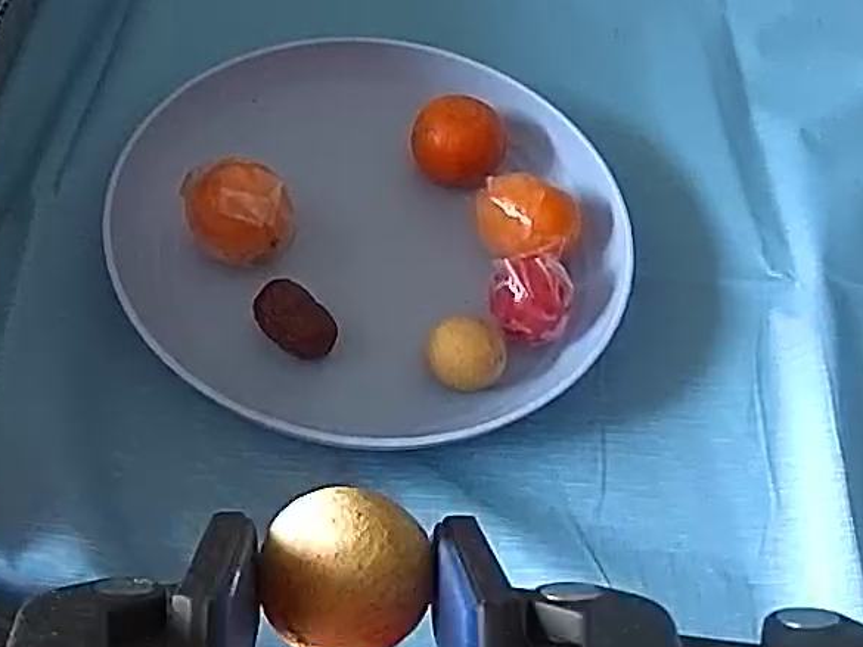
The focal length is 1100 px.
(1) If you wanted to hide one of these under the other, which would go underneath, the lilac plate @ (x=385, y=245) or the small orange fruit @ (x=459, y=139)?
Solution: The small orange fruit.
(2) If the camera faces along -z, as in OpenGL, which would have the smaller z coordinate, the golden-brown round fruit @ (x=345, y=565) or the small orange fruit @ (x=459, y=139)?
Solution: The small orange fruit.
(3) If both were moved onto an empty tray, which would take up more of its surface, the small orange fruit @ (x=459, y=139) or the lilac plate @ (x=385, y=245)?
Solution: The lilac plate.
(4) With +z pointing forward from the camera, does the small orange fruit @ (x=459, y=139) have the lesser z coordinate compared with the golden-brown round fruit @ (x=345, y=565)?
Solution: No.
